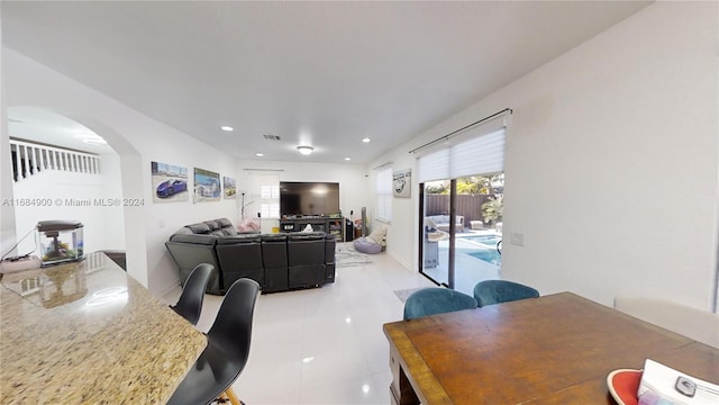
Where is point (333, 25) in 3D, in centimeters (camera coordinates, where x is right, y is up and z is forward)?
(-17, 112, 139)

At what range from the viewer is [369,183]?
694cm

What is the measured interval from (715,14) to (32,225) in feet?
26.9

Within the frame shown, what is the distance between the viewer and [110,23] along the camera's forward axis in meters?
1.36

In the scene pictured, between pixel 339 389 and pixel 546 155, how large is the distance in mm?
2536

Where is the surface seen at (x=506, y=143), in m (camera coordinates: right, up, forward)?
(1.51, 0.61, 2.24)

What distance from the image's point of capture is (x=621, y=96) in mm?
1431

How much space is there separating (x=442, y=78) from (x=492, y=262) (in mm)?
3270

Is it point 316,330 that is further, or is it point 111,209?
point 111,209

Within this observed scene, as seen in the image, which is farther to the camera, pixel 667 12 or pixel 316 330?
pixel 316 330

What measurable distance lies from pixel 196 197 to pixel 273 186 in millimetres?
2551

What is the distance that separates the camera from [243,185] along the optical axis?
634 centimetres

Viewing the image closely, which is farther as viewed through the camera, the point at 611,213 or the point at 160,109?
the point at 160,109

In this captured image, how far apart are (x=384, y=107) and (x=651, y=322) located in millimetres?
2666

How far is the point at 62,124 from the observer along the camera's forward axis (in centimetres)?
316

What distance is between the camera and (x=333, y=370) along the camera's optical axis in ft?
6.00

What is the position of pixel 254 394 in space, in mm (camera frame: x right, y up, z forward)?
(-777, -1417, 1615)

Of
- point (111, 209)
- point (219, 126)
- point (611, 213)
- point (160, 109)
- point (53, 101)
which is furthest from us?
point (111, 209)

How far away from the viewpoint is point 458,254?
3855mm

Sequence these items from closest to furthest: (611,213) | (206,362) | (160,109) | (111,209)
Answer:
(206,362) < (611,213) < (160,109) < (111,209)

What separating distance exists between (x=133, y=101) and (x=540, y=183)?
14.3 feet

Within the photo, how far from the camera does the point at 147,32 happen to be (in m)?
1.44

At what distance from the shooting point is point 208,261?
3.02m
